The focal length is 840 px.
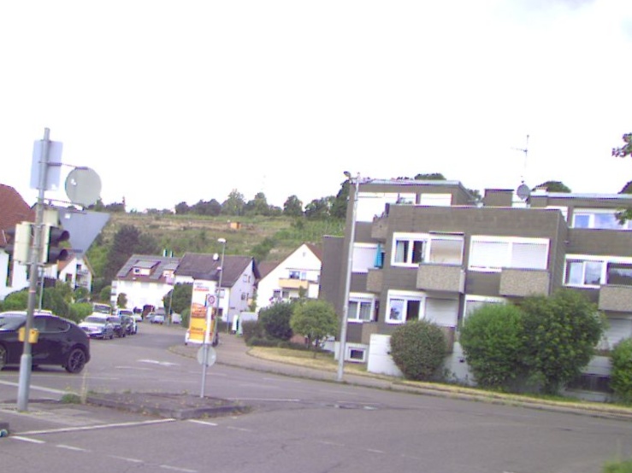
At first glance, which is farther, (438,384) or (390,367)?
(390,367)

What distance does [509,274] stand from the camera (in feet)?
129

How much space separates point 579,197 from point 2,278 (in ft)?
138

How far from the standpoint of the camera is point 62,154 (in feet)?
41.3

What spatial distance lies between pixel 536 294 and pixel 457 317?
550 cm

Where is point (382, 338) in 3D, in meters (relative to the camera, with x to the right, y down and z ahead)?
(3.12, 4.78, 41.02)

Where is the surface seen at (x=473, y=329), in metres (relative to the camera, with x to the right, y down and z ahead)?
(6.53, 3.87, 36.63)

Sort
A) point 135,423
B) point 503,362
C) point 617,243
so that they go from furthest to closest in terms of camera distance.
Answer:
point 617,243, point 503,362, point 135,423

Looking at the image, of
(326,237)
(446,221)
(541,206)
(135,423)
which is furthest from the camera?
(326,237)

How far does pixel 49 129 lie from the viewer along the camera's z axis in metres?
12.4

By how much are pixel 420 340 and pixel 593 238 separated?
12.6 m

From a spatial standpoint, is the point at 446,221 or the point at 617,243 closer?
the point at 446,221

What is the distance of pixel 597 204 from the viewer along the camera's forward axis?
47.9 meters

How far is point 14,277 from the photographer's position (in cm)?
6545

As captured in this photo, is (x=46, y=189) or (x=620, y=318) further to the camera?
(x=620, y=318)

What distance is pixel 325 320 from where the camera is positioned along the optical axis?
145 ft

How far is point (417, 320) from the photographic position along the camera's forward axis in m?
39.3

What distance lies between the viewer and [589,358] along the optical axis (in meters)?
35.8

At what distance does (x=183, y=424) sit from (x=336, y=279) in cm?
4523

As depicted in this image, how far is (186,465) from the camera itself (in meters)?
8.98

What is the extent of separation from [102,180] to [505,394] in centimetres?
2738

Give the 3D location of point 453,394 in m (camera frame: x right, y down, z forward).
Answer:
(5.17, 5.84, 32.70)

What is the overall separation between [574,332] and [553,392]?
8.69 ft
